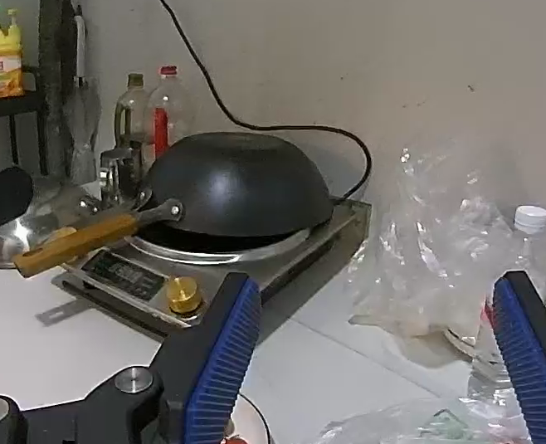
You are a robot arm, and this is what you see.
Give me the depth of point (98, 63). -> Around 119.6 centimeters
As seen in the photo, which lies farther from the camera: point (528, 52) or point (329, 29)? -> Point (329, 29)
please estimate depth for point (115, 214) -> Around 75.3 centimeters
Does point (151, 435) or point (436, 167) sit farther from the camera? -> Point (436, 167)
Let me know the depth of point (182, 125). -> Around 95.6 centimeters
Judging from the image, how far is point (115, 214) from point (151, 435)? -> Around 71.5 centimeters
